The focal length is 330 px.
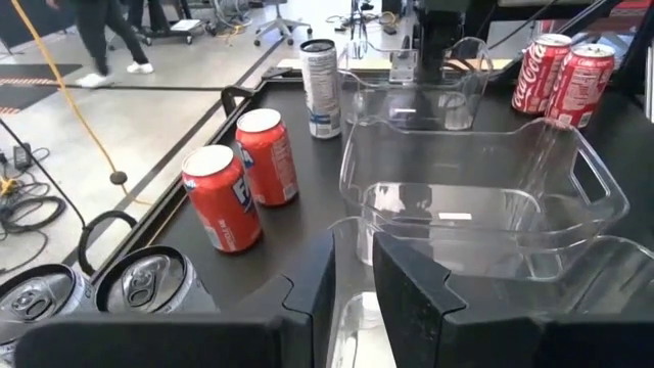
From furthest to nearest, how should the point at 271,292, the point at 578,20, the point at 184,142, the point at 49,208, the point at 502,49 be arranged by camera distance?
1. the point at 184,142
2. the point at 49,208
3. the point at 502,49
4. the point at 578,20
5. the point at 271,292

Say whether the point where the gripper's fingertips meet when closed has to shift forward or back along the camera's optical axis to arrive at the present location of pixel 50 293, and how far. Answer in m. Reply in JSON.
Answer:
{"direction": "forward", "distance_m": 0.094}

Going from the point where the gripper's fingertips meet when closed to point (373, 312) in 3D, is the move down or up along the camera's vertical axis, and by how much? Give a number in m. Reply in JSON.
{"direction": "down", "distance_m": 0.110}

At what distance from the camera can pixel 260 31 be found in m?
4.396

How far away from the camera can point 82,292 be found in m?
0.208

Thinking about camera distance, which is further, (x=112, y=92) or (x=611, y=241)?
(x=112, y=92)

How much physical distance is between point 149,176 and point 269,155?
2113 millimetres

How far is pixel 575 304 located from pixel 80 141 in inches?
130.08

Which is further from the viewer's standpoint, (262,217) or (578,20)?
(578,20)

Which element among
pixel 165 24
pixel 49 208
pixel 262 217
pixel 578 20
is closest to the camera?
pixel 262 217

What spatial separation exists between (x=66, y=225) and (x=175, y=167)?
69.0 centimetres

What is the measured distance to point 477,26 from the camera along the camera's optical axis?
1043mm

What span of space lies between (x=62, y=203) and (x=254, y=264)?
2293 mm

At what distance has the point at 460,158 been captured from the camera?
49.1 centimetres

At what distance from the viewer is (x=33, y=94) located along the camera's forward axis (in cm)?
355.2

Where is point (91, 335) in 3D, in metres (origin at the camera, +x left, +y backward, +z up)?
(0.025, -0.035, -0.016)

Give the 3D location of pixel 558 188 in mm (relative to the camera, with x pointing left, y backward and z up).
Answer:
(-274, -393, -1)

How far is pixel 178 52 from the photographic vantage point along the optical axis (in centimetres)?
421.4

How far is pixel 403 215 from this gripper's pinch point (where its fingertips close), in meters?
0.343

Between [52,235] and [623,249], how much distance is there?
2.416 meters

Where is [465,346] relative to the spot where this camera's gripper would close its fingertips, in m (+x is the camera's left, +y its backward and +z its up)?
(-0.011, 0.059, -0.005)

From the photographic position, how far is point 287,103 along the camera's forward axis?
28.17 inches

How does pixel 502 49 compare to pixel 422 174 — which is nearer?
pixel 422 174

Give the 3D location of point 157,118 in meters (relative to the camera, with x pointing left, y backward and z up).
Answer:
(1.489, -2.851, 0.602)

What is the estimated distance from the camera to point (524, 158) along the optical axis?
454 millimetres

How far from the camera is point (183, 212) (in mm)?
486

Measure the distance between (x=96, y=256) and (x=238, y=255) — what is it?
63.53 inches
